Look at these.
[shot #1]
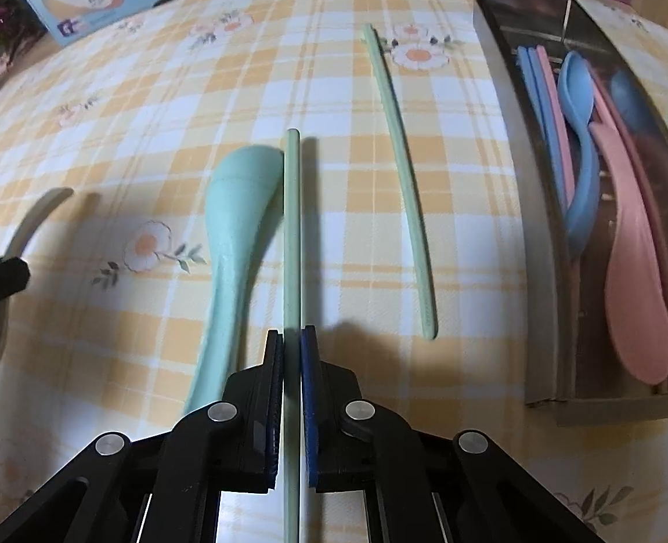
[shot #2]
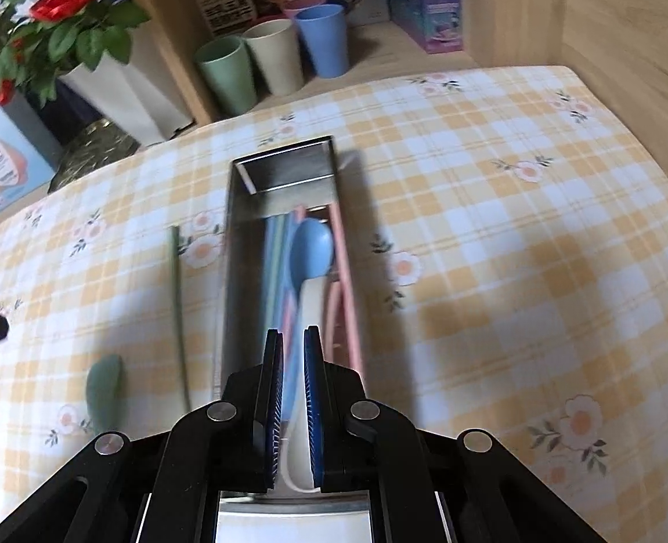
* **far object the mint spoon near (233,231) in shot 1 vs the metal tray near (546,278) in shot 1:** mint spoon
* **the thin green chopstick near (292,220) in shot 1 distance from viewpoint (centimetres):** 15.3
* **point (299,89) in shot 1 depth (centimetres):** 20.1
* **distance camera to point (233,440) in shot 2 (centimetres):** 7.1
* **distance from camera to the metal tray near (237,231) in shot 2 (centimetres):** 27.8
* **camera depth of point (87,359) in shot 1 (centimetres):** 14.3
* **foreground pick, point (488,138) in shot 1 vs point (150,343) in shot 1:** point (150,343) in shot 1
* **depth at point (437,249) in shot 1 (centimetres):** 14.7
